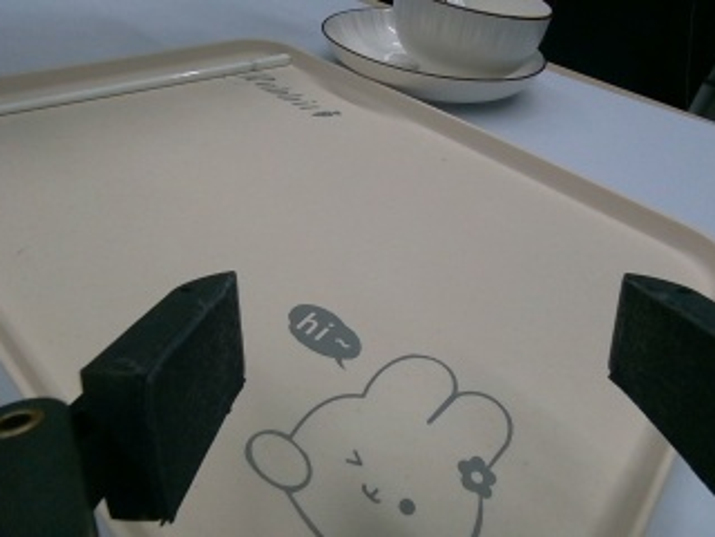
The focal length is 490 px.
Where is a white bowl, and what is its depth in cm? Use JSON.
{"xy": [474, 36], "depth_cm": 32.3}
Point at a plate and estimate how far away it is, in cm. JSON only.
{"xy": [358, 27], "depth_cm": 43.0}
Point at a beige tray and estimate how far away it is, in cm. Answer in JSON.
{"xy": [282, 173], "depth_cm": 26.4}
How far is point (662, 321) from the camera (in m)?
0.087
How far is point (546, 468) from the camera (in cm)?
15.1
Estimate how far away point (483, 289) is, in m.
0.212
